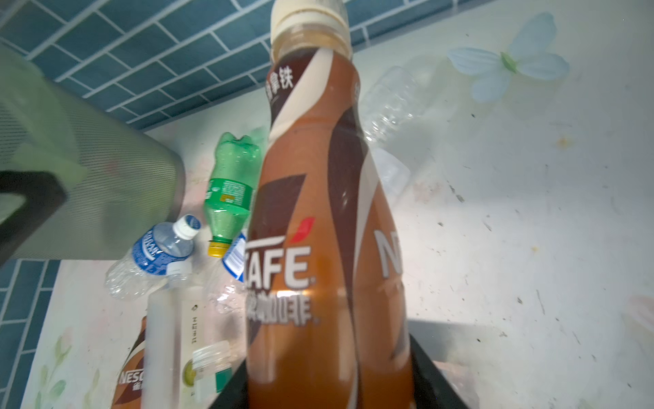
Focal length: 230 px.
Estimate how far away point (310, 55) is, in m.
0.08
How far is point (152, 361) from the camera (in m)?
0.28
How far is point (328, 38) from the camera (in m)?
0.08
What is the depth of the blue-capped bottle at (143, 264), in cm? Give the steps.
True span ≈ 16.8 cm
Edge pixels: (109, 294), (197, 219)
Apparent span = √((197 − 109)² + (294 − 219)²) = 116 px
Distance from the camera = focal length × true span / apparent span = 230 × 16.8 / 116 = 33.3 cm
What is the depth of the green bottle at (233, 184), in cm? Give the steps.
True span ≈ 16.0 cm
Edge pixels: (218, 257), (243, 136)
Apparent span = √((243 − 218)² + (257 − 136)²) = 124 px
Distance from the camera = focal length × true span / apparent span = 230 × 16.0 / 124 = 29.7 cm
